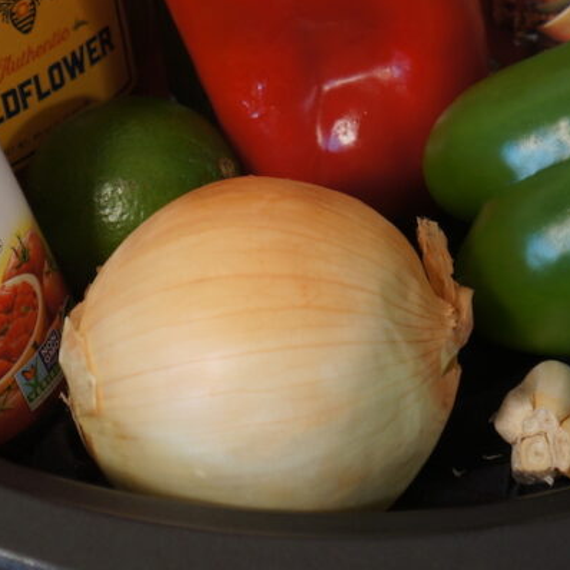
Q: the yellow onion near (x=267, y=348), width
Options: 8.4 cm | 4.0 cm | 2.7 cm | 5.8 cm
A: 8.4 cm
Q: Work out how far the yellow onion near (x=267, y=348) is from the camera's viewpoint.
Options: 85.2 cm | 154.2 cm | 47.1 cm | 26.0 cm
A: 47.1 cm
